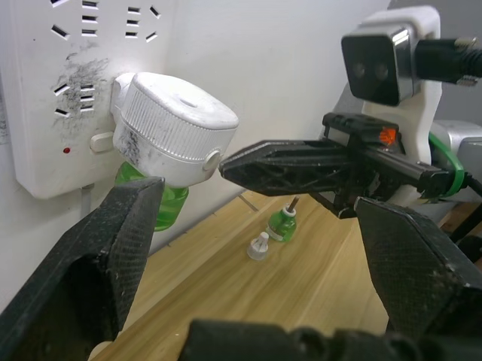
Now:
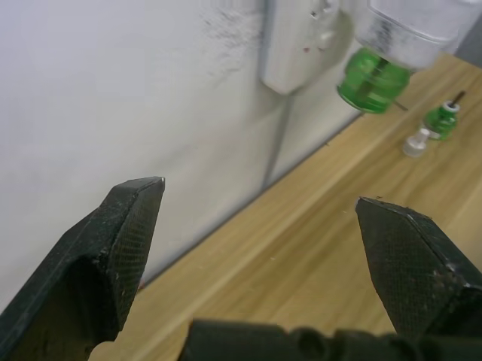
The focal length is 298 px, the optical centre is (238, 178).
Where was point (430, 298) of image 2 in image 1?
on the gripper
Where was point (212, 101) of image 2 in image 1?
out of view
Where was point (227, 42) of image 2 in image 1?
out of view
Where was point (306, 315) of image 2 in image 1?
out of view
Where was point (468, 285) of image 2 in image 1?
on the gripper
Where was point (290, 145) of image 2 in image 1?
hidden
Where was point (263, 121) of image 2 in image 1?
hidden
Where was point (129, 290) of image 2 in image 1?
on the gripper
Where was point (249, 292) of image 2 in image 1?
out of view
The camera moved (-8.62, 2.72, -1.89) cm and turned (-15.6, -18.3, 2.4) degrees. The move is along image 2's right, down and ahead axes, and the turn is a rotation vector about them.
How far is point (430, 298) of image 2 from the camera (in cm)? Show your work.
Same point in image 1: it moves with the camera, so can't triangulate
Depth ≈ 6.7 cm
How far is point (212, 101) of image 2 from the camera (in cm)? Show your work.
Same point in image 1: out of view, so can't triangulate
Depth ≈ 23.1 cm
